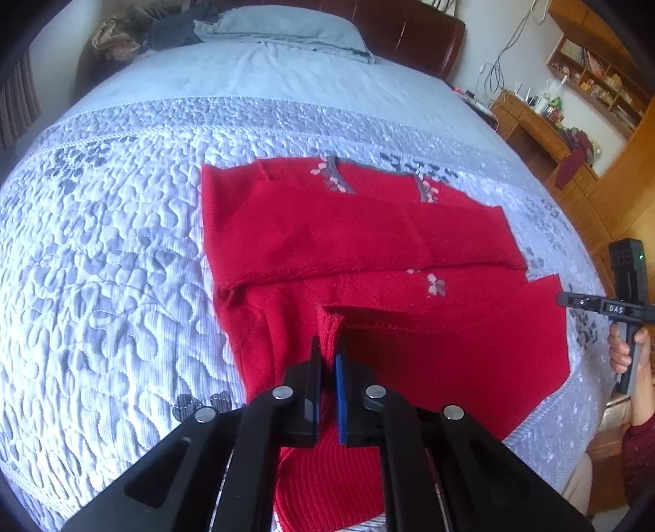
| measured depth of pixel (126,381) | 4.9 in |
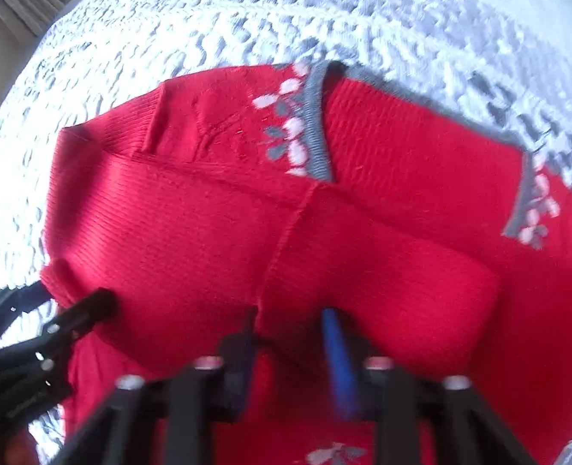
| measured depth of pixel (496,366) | 3.8 in |
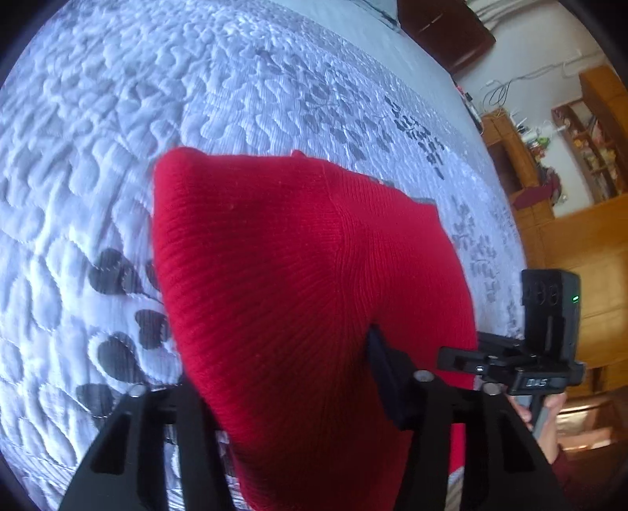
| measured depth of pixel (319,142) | 7.8 in |
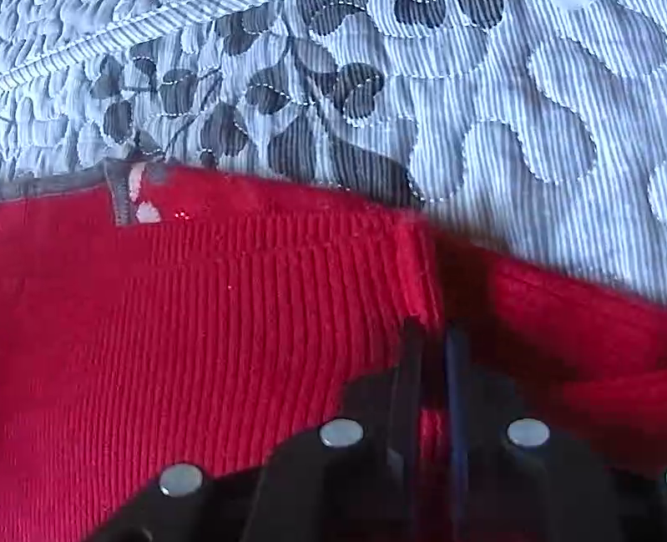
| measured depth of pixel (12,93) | 10.2 in |
